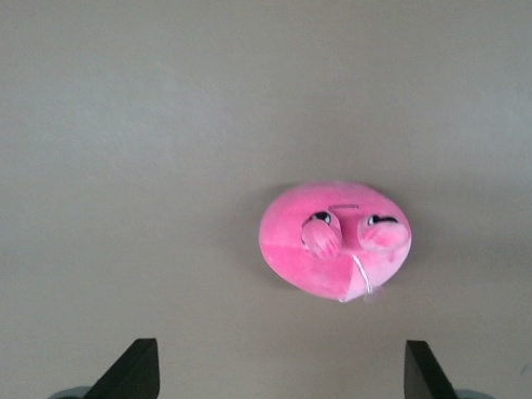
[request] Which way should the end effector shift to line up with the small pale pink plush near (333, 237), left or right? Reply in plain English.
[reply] In the photo, the small pale pink plush near (333, 237) is found to the right of the gripper.
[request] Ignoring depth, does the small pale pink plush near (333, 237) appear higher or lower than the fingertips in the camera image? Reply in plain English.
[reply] The small pale pink plush near (333, 237) is higher in the camera image.
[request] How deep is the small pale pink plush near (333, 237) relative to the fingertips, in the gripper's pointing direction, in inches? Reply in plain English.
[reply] The remaining forward travel before the fingers are even with the small pale pink plush near (333, 237) is 10.1 inches.
